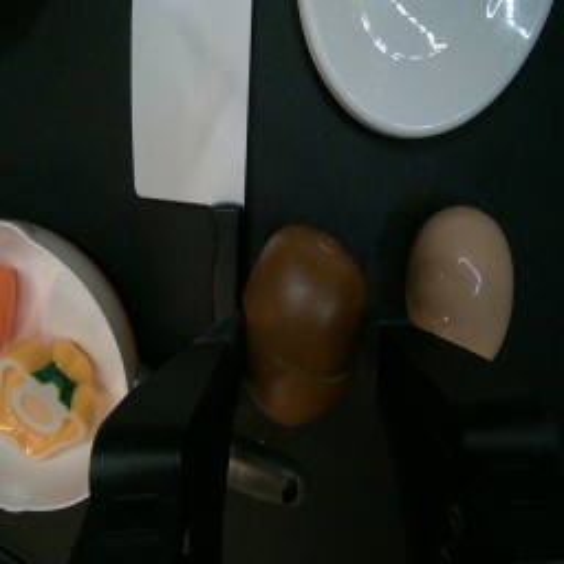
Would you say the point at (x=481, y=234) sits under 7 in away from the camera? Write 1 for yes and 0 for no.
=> 1
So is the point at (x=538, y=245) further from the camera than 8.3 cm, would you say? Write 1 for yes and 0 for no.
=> 1
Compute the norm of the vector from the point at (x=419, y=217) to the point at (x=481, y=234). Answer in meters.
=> 0.027 m.
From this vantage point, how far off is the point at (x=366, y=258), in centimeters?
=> 15.7 cm.
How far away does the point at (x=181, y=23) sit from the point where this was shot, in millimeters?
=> 138 mm.
